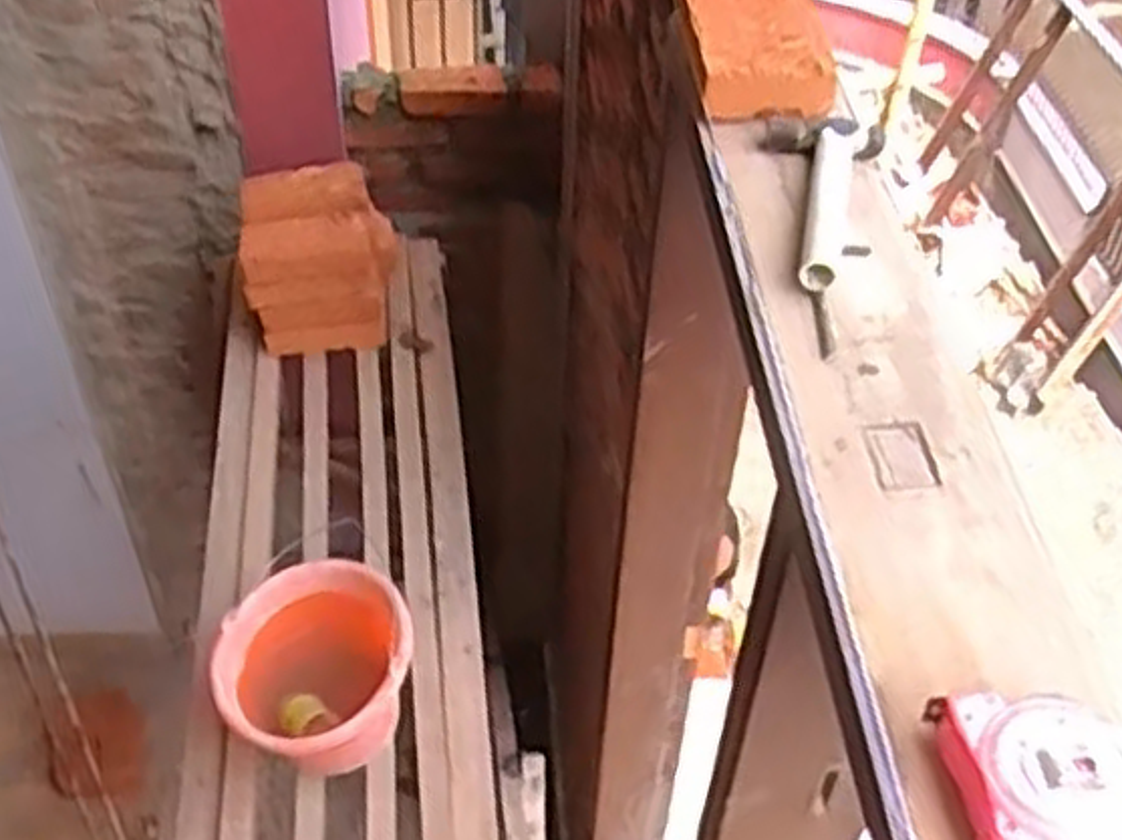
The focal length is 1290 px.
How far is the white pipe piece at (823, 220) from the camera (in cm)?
94.3
